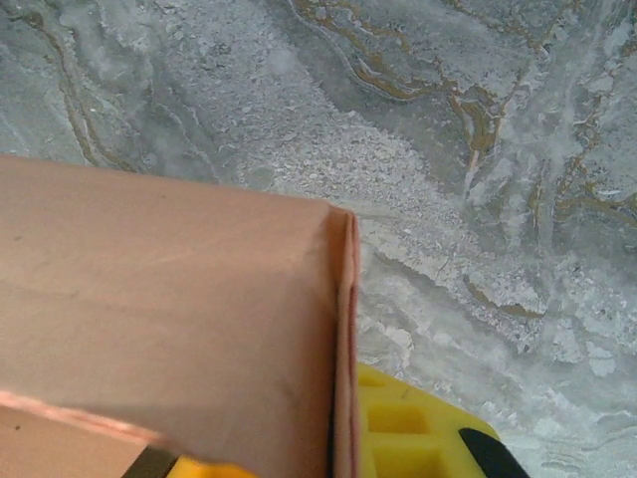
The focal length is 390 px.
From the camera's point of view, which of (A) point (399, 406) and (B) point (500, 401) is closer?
(A) point (399, 406)

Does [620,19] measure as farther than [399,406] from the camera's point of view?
Yes

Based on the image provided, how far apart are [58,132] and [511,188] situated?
0.674 feet

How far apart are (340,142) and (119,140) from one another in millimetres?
99

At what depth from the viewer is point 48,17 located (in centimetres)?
17.4

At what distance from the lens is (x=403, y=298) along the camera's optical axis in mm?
173

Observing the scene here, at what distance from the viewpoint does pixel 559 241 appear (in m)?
0.175

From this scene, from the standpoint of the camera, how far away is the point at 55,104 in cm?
17.3

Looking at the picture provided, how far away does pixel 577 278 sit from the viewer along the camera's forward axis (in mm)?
174

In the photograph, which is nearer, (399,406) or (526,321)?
(399,406)

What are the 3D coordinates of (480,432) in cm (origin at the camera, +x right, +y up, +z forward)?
(2.6, -3.1, 6.2)

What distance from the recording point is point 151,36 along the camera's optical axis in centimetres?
17.4

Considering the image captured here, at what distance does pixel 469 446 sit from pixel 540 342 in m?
0.140

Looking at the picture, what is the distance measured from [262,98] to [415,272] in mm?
104

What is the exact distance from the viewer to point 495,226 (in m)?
0.175

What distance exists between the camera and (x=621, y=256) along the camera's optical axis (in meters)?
0.175

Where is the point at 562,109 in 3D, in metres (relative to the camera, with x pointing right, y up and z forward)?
(0.111, 0.060, 0.177)
